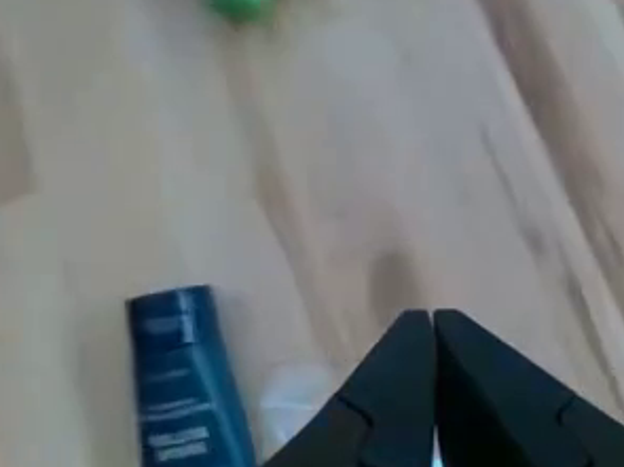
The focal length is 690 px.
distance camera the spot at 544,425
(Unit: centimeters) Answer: 6.6 centimetres.
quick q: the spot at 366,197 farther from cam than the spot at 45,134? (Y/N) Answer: N.
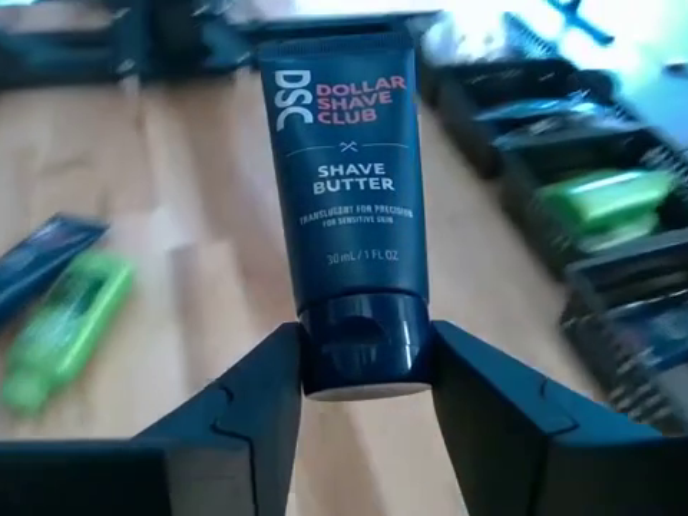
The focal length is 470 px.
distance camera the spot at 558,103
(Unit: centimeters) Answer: 39.6 centimetres.
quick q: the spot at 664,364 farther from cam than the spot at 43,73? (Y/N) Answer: N.
